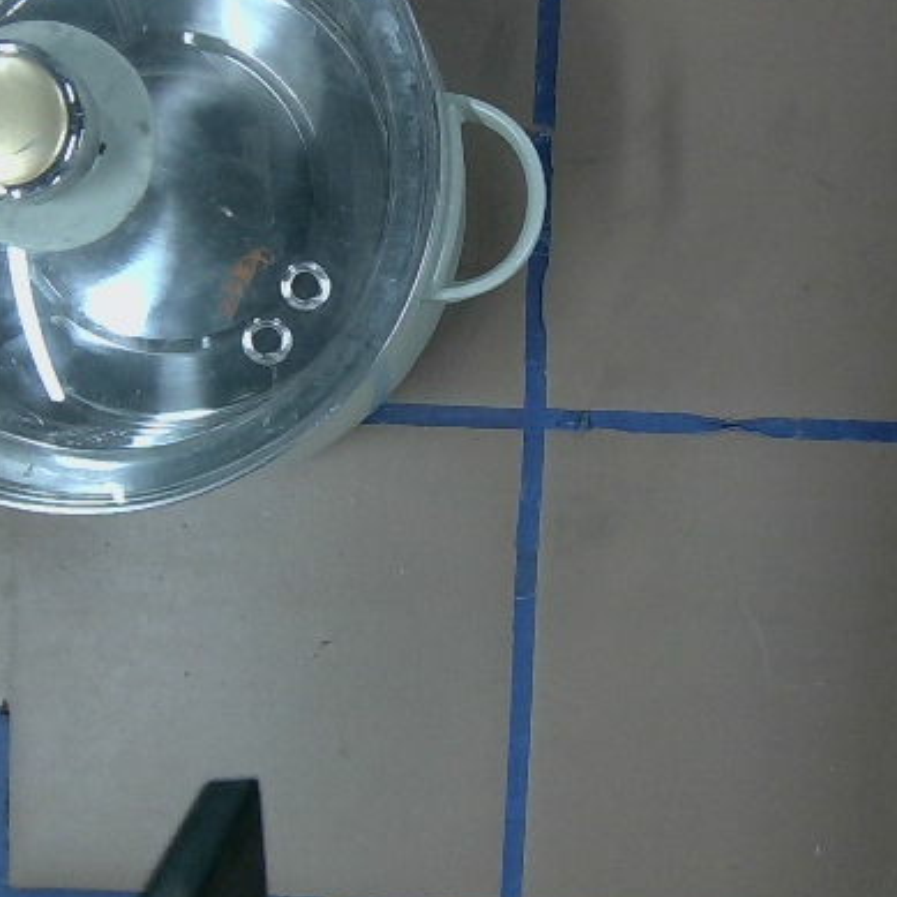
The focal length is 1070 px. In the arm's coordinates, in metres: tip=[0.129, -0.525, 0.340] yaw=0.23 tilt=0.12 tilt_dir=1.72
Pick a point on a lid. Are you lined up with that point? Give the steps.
Lid: at (176, 314)
Where the gripper would land: (526, 537)
Offset right in the picture: about -0.129 m
Offset up in the picture: about 0.098 m
Picture right, in the arm's axes = (cos(yaw), sin(yaw)) = (cos(0.23), sin(0.23)) = (0.974, 0.228)
Picture up, in the arm's axes = (-sin(yaw), cos(yaw)) = (-0.228, 0.974)
Move = offset right * picture right + offset up * picture up = -0.129 * (0.974, 0.228) + 0.098 * (-0.228, 0.974) = (-0.148, 0.066) m
New position = tip + move = (0.129, -0.525) + (-0.148, 0.066) = (-0.019, -0.459) m
Distance to move = sqrt((-0.148)^2 + 0.066^2) = 0.162 m
Lined up (within 0.02 m)? 0.162 >= 0.02, so no
